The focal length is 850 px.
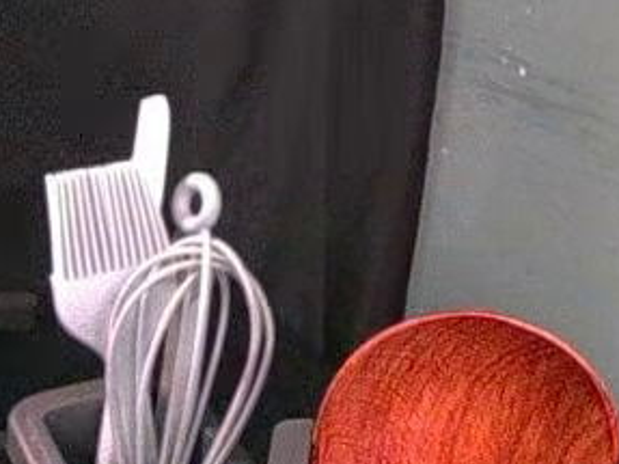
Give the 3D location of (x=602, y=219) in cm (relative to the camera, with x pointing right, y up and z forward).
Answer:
(27.9, 1.2, 78.8)

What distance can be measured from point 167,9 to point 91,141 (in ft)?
0.508

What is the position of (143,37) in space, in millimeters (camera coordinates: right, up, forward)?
(-165, 195, 855)

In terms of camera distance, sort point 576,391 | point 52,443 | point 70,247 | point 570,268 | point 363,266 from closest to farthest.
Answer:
point 576,391, point 70,247, point 52,443, point 570,268, point 363,266

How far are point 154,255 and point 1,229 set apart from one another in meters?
0.598

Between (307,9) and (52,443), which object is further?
(307,9)

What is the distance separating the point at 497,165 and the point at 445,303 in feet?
0.618

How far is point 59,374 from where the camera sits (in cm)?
60.9

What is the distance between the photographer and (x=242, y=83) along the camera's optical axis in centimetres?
91.6

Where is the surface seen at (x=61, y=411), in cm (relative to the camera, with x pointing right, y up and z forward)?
(-8.2, -5.9, 30.1)

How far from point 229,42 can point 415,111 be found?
212 millimetres

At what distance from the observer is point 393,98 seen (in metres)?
0.919

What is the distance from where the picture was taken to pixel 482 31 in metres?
0.871

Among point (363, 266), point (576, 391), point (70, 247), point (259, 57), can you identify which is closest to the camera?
point (576, 391)

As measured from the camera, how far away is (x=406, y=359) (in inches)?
6.54

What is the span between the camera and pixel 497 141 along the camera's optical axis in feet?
2.888

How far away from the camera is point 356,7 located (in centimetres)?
89.4

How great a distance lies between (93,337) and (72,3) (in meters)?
0.617

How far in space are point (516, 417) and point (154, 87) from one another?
30.40 inches

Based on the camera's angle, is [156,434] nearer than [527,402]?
No

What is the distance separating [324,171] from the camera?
981 mm

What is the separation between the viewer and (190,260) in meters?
0.247

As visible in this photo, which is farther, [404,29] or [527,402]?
[404,29]
